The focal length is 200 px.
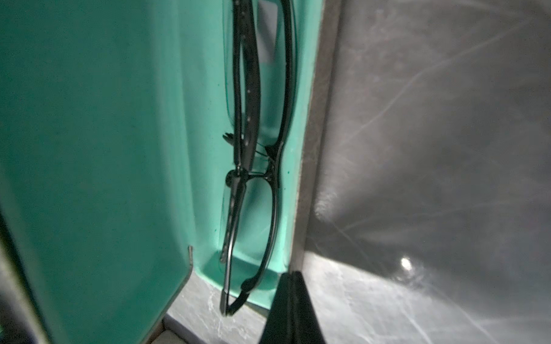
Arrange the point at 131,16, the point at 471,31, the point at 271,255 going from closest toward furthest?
the point at 471,31 < the point at 131,16 < the point at 271,255

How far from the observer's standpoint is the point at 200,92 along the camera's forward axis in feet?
0.32

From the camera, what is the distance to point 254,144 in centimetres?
8.4

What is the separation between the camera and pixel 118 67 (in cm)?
8.1

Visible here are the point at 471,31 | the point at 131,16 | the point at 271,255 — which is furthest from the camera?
the point at 271,255

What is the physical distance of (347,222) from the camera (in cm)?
9.2

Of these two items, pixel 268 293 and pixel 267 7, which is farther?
pixel 268 293

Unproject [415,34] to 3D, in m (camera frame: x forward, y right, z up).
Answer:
(0.064, 0.046, 0.042)

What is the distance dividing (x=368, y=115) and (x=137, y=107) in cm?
9.7

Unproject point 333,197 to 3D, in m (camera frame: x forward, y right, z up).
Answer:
(0.092, 0.027, -0.011)

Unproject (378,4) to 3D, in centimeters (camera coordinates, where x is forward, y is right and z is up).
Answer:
(6.7, 3.5, 5.3)

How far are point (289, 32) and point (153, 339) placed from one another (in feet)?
0.88

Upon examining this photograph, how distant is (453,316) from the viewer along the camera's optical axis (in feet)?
0.26

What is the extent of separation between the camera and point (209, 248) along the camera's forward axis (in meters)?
0.12

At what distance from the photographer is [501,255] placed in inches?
2.68

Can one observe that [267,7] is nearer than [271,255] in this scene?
Yes

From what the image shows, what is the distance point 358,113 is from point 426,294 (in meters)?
0.07

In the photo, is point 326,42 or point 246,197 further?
point 246,197

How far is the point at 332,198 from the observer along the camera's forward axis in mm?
92

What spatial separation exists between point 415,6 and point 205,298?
0.20 meters

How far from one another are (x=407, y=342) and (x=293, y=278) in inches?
2.49

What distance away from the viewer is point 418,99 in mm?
68

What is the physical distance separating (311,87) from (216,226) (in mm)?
89
